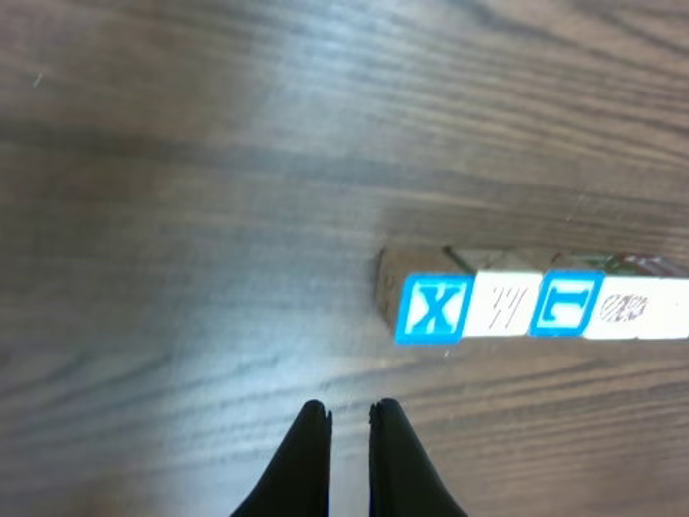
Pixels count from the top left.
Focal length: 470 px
> What's the spatial distance between the spot at (69, 445) and the spot at (309, 224) (centimeters)? Just the number.
14.7
> Check if the spot at (69, 445) is closer to camera than the spot at (58, 197). True or false?
False
> distance from camera to the spot at (309, 224) (centimeters)? Just the number.
19.2
> What's the distance from my viewpoint to the spot at (503, 69) (centimeters)? Just the number.
18.5
> The spot at (306, 128) or the spot at (520, 204), which one's closer?
spot at (306, 128)
> Report the depth value at the spot at (382, 56). Answer in centimeters. Just the number.
17.4
